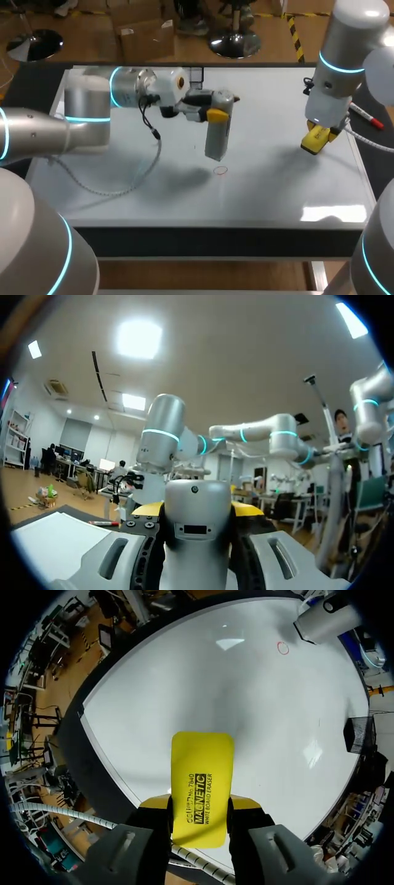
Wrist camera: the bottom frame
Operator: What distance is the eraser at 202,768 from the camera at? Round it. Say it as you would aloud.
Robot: Nine centimetres
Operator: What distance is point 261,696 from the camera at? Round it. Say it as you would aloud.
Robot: Seventeen centimetres
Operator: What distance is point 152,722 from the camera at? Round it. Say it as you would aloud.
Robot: Seventeen centimetres
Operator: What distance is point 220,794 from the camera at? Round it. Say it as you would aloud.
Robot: Nine centimetres
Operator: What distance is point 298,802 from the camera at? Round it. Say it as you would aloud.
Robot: Eighteen centimetres
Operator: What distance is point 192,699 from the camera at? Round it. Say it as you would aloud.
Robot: Seventeen centimetres
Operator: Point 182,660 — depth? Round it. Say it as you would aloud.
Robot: Sixteen centimetres
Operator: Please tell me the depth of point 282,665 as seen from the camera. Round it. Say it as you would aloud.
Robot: Sixteen centimetres
